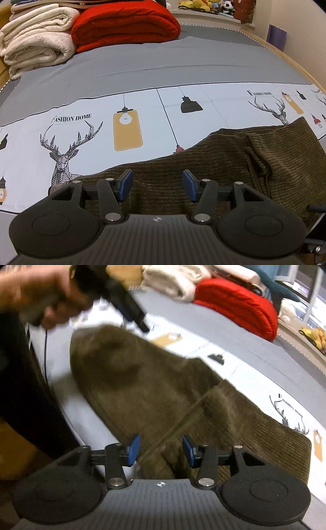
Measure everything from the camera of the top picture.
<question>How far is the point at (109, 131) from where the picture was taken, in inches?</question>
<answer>12.9 in</answer>
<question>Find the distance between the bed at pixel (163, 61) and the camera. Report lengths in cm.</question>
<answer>54.1 cm</answer>
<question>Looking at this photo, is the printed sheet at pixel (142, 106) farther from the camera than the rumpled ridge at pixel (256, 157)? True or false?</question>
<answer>true</answer>
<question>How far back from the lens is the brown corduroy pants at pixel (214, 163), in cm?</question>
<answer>21.0 cm</answer>
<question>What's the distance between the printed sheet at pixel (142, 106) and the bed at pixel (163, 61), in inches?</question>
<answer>10.9 in</answer>
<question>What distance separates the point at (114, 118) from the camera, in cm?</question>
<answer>35.1 cm</answer>
